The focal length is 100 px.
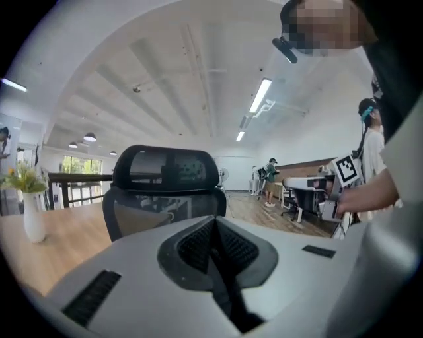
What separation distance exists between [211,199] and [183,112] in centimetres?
447.4

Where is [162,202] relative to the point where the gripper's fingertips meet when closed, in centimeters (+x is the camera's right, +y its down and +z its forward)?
(-19.7, 7.5, 23.4)

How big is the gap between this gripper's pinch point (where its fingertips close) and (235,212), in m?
2.993

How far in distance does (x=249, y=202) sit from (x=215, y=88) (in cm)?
410.9

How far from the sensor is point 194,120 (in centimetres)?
466.4

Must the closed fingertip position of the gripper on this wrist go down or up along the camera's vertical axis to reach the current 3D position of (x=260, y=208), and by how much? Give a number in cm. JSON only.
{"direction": "down", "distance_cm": 126.0}

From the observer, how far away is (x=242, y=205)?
132.30 inches

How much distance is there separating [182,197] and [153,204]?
11.5 cm

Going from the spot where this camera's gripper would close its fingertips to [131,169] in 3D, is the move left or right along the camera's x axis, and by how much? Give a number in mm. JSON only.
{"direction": "left", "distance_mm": 268}

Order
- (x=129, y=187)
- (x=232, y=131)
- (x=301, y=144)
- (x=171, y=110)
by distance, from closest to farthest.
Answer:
1. (x=129, y=187)
2. (x=301, y=144)
3. (x=171, y=110)
4. (x=232, y=131)

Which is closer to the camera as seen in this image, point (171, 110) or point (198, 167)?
point (198, 167)

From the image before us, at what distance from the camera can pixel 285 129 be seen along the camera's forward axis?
315.2cm

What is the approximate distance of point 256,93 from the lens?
6.117ft

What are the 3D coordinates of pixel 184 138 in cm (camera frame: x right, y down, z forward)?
(-182.4, -196.3, 632.0)

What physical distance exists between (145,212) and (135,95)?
14.427 ft

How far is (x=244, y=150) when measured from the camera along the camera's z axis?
601.0cm

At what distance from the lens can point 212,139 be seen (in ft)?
20.369

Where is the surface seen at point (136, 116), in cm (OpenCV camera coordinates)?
(-364.3, -248.8, 375.2)

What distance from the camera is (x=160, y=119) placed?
4492 millimetres

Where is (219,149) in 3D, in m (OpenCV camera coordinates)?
(0.421, -1.197, 6.166)

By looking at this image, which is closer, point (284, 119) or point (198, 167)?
point (198, 167)

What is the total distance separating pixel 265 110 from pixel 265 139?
3020 mm

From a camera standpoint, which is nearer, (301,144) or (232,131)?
(301,144)

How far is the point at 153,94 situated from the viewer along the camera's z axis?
2711 mm

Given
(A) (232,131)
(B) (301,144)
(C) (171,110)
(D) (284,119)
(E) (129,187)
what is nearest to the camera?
(E) (129,187)

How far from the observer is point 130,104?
289.1cm

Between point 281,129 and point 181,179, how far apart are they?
4.563 m
